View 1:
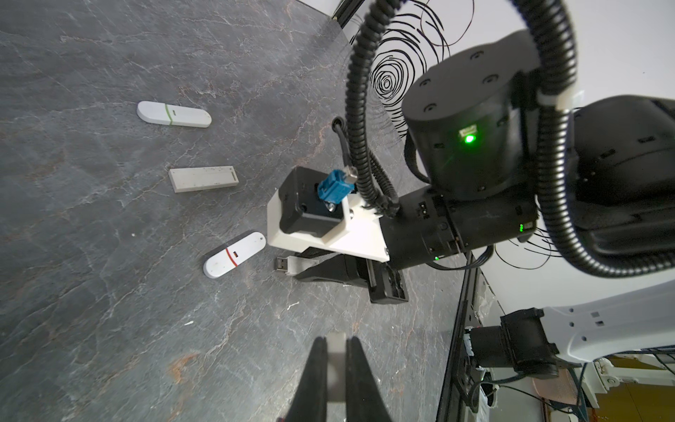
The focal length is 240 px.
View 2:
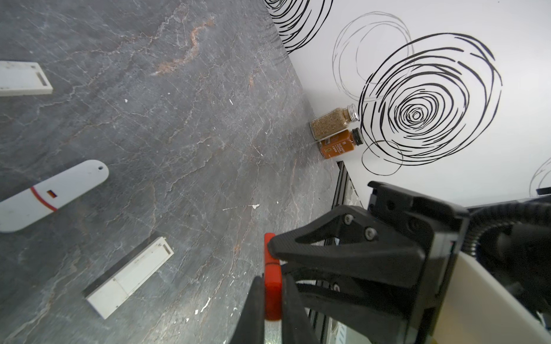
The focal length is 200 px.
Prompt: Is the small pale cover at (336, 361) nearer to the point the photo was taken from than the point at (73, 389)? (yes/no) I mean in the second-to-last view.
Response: yes

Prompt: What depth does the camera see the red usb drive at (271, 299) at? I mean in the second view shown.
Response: 8.5 centimetres

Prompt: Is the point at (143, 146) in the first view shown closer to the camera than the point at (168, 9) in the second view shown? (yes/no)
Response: yes

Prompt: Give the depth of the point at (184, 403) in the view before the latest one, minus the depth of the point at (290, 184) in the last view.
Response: -22.0 centimetres

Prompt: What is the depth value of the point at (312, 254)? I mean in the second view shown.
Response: 10.6 centimetres

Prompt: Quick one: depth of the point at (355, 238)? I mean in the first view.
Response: 16.4 centimetres

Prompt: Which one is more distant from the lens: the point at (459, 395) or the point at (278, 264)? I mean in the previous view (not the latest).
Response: the point at (459, 395)

